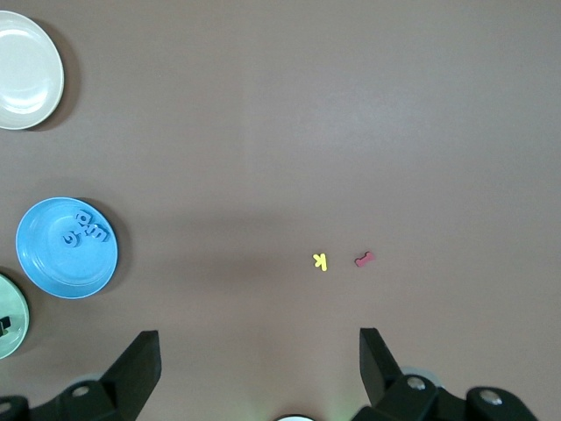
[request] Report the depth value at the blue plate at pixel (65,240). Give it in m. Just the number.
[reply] 0.654
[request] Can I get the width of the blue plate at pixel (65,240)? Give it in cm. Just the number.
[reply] 19.0
